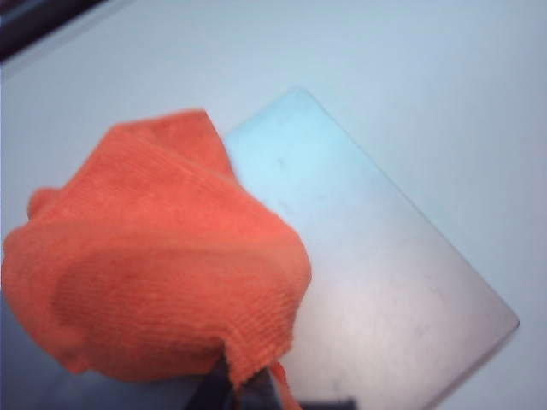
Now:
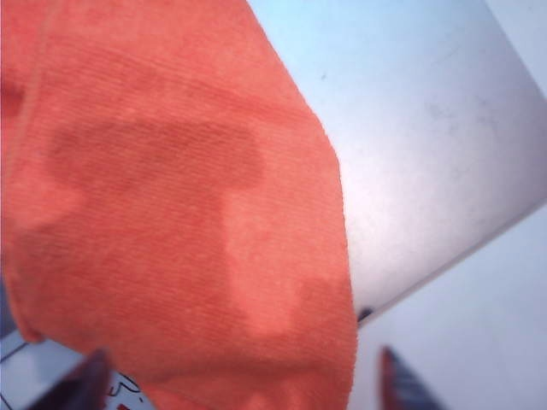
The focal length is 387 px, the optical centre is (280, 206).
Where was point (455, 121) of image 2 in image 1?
[411, 291]
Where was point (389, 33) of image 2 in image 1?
[354, 231]
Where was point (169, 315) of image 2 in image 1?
out of view
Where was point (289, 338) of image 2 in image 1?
out of view
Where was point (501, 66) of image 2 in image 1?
[438, 249]
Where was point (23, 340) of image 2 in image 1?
out of view
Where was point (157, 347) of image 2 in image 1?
out of view
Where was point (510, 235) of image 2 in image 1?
[476, 380]
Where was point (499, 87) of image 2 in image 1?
[439, 265]
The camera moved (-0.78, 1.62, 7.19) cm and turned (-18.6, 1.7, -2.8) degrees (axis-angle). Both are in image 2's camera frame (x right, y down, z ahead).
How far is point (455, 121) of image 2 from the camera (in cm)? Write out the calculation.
In image 1: (411, 291)
Lens distortion: small
With the camera's turn undone = (411, 291) rotated by (18.6, -1.7, 2.8) degrees = (395, 170)
Disparity in x = 395 - 455 = -60 px
Pixels from centre = 395 - 280 = 115 px
Depth = (focal length · move right - pixels from centre · move ahead) / disparity = (387 · (-0.78) - 115 · 7.19) / (-60) = (-301.86 - 826.85) / (-60) = -1128.71 / (-60) = 18.8 cm
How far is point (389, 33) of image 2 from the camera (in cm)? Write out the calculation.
In image 1: (354, 231)
Lens distortion: small
With the camera's turn undone = (354, 231) rotated by (18.6, -1.7, 2.8) degrees = (346, 107)
Disparity in y = 107 - 33 = 74 px
Pixels from centre = 107 - 206 = -99 px
Depth = (focal length · move down - pixels from centre · move ahead) / disparity = (387 · 1.62 - (-99) · 7.19) / 74 = (626.94 - (-711.81)) / 74 = 1338.75 / 74 = 18.1 cm
